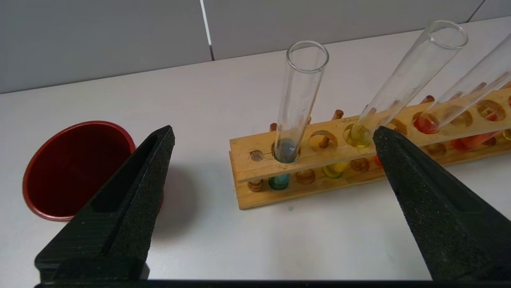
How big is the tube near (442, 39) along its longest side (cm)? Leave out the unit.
10.0
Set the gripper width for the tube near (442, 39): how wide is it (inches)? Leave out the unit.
0.7
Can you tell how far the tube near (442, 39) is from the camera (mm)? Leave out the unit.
124
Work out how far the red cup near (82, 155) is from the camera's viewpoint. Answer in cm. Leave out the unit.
23.2
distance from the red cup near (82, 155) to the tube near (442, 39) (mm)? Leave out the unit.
277
